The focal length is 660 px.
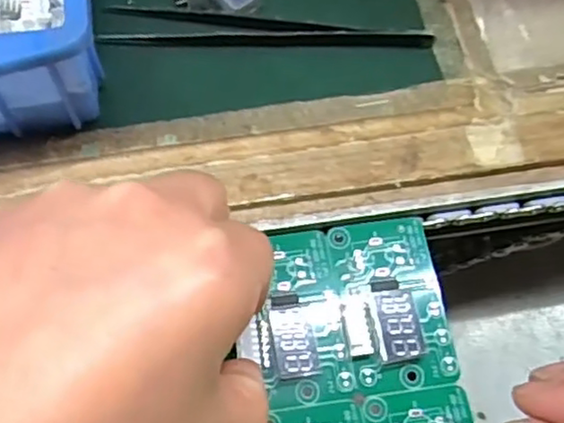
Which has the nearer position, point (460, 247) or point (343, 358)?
point (343, 358)

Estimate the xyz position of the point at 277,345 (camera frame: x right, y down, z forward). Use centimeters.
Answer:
(-0.2, 4.7, 23.1)

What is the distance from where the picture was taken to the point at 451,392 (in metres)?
0.230

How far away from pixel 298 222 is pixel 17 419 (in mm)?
140

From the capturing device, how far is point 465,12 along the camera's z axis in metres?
0.283

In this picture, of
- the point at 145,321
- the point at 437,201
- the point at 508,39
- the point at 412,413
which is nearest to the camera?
the point at 145,321

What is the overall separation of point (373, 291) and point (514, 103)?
3.69 inches

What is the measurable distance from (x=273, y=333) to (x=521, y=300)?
18.6 centimetres

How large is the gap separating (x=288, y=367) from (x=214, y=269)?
3.70 inches

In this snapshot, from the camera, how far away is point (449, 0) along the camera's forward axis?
284 mm

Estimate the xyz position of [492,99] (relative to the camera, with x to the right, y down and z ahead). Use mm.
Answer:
(81, -43, 263)

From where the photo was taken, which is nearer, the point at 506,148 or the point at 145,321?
the point at 145,321

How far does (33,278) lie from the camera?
136mm

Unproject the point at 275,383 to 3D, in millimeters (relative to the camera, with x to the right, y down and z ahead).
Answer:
(-2, 59, 226)

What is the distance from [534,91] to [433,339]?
10.7 centimetres

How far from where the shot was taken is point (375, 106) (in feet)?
0.843

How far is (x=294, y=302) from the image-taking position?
239 mm

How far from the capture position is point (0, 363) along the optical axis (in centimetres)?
12.5

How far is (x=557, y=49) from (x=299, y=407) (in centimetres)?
17.7

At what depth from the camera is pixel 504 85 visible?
0.868 feet

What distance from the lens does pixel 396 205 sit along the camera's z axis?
251mm

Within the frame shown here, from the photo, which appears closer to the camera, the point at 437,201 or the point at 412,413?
the point at 412,413

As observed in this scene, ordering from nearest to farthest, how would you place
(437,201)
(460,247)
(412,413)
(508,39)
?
(412,413), (437,201), (508,39), (460,247)
